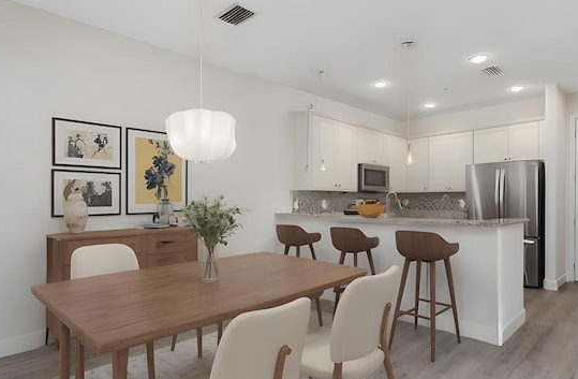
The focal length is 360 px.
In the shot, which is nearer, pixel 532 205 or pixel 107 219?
pixel 107 219

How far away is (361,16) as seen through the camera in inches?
114

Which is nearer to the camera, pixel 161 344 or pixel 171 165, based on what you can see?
pixel 161 344

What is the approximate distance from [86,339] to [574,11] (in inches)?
148

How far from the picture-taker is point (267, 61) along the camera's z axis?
3.94 m

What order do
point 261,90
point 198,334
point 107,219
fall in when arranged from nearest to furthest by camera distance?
point 198,334
point 107,219
point 261,90

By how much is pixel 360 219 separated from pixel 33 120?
9.69 feet

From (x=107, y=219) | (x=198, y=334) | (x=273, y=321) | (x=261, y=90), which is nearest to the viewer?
(x=273, y=321)

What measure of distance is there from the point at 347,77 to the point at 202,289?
3439mm

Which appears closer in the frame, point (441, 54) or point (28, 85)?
point (28, 85)

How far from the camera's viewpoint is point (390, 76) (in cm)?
434

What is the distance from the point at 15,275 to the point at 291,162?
10.3 ft

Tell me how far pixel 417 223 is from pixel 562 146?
3037mm

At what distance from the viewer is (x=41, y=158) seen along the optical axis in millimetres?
2886

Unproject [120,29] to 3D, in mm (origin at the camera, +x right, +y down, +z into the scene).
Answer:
(-1471, -1396, 3220)

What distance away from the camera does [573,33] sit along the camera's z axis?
312 cm

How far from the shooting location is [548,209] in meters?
4.56

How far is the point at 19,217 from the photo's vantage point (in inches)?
109

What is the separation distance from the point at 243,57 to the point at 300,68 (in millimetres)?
682

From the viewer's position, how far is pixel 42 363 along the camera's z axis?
2.58 m

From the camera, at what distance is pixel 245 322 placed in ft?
3.46

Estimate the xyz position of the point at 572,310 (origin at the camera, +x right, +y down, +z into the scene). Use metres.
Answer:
(2.95, 1.26, 3.63)

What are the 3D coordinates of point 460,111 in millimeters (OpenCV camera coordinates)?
(2853, -1296, 5918)
